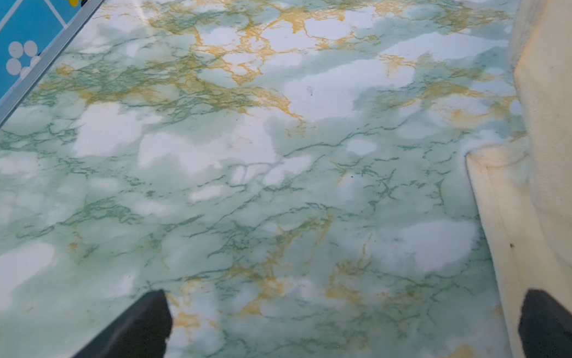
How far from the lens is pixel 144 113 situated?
0.25 m

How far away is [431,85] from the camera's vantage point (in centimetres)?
23.5

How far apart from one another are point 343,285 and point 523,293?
82mm

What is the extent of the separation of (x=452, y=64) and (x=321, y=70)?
9.5 centimetres

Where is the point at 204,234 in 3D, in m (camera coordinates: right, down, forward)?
(-0.040, 0.024, 0.204)

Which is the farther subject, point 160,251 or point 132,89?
point 132,89

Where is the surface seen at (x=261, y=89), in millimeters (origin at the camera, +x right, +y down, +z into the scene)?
(-16, -59, 251)

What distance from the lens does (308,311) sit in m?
0.18

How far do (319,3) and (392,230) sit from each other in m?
0.20

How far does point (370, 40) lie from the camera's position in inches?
10.34

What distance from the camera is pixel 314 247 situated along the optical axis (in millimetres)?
192

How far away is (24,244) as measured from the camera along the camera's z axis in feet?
0.71

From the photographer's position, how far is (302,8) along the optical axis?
0.963ft

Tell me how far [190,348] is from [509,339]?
0.446 feet

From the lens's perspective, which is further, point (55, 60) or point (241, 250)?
point (55, 60)

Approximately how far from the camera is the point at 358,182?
20.6 centimetres

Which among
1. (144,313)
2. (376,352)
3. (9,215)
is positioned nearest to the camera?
(144,313)

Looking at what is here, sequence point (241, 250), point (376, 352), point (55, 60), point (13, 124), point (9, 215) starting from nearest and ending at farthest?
point (376, 352) < point (241, 250) < point (9, 215) < point (13, 124) < point (55, 60)

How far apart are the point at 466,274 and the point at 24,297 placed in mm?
207

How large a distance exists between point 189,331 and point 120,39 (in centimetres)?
22.1

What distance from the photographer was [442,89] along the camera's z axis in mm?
231

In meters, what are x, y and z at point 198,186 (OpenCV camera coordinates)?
(-0.047, 0.002, 0.219)

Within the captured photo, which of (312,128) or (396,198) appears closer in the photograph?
(396,198)
